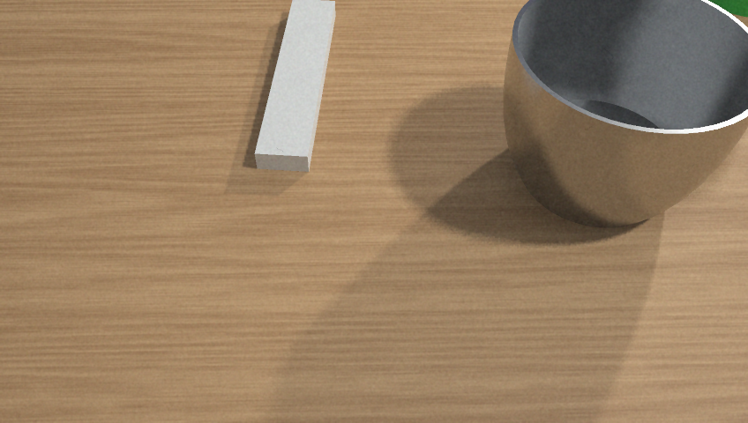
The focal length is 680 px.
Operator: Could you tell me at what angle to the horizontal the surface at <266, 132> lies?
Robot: About 0 deg
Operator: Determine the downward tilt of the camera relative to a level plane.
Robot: About 50 deg
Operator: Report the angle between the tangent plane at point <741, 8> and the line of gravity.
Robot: About 3 deg
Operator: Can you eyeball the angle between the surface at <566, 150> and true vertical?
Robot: About 3 deg
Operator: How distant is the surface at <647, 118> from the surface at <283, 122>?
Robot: About 5 in
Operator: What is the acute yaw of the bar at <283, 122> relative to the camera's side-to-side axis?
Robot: About 86 deg
